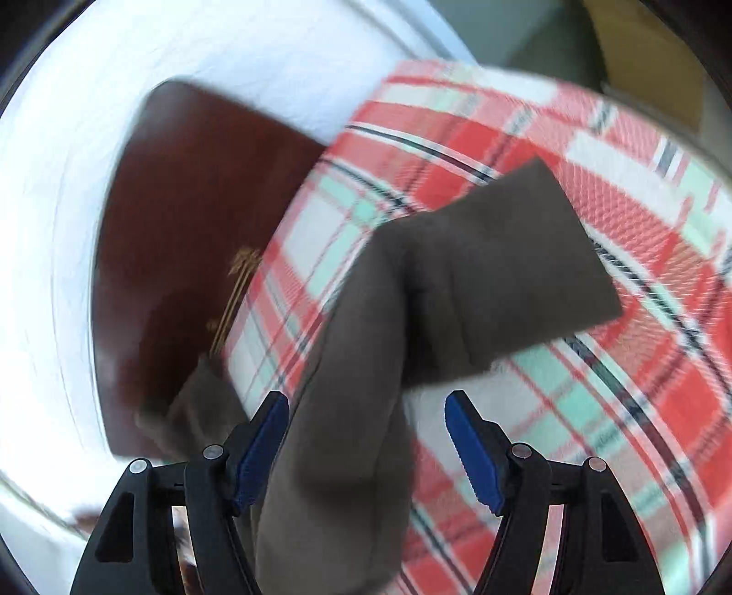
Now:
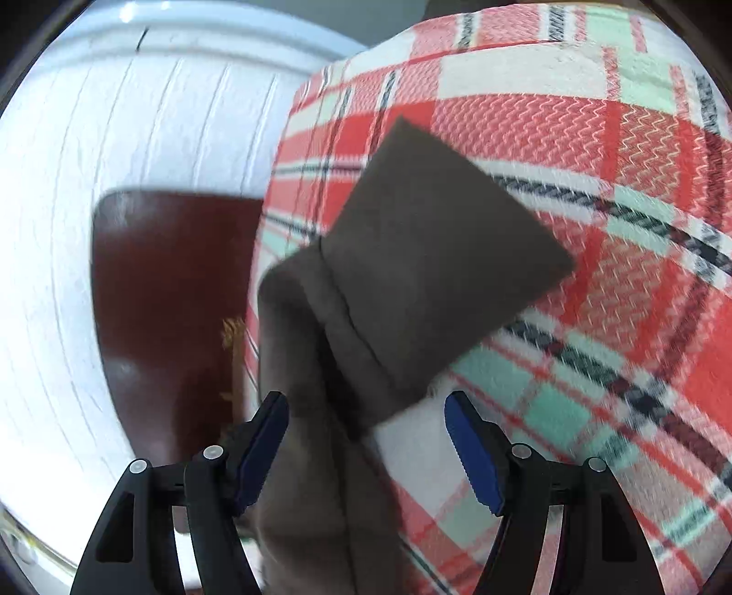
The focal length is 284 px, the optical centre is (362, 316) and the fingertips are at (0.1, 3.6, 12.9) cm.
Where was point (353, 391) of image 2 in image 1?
[433, 352]
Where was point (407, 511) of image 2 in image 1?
[424, 470]
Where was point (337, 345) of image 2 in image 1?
[432, 311]
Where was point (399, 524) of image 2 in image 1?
[412, 480]
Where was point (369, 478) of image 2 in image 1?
[401, 432]
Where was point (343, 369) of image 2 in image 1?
[431, 332]
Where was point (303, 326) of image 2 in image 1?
[400, 286]
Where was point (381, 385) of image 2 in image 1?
[460, 353]
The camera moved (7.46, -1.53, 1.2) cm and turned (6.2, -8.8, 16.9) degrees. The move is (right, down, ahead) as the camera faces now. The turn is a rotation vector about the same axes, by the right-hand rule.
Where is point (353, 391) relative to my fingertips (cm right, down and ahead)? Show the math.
Match in image 1: (433, 352)
Lens distortion: small
Without the rotation = (433, 352) rotated by (-6.2, 8.8, -16.9) degrees = (495, 356)
Parallax in x = 495 − 353 = 142 px
Pixels from centre = 495 − 362 = 133 px
Depth = (focal length × move right − pixels from centre × move ahead) ÷ parallax = (284 × 7.46 − 133 × 1.2) ÷ 142 = (2118.64 − 159.6) ÷ 142 = 1959.04 ÷ 142 = 13.8 cm
Right of the camera = (x − centre x) × depth ÷ focal length = (353 − 362) × 13.8 ÷ 284 = -0.4 cm
Down from the camera = (y − centre y) × depth ÷ focal length = (391 − 316) × 13.8 ÷ 284 = 3.6 cm
From the fingertips = (right, down, depth) − fingertips = (-0.4, 3.6, 13.8) − (0.1, 3.6, 12.9) = (-0.5, 0.0, 0.9) cm
Would closing now pinch that exact spot? maybe
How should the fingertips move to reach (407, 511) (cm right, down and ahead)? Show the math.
Match in image 1: (424, 470)
Lens distortion: too large to triangulate
Depth by eye ≈ 13.6 cm
Right of the camera ≈ 2.6 cm
Down from the camera ≈ 11.4 cm
From the fingertips = (right, down, depth) − fingertips = (2.6, 11.4, 13.6) − (0.1, 3.6, 12.9) = (2.5, 7.8, 0.7) cm
Would closing now pinch that exact spot? no
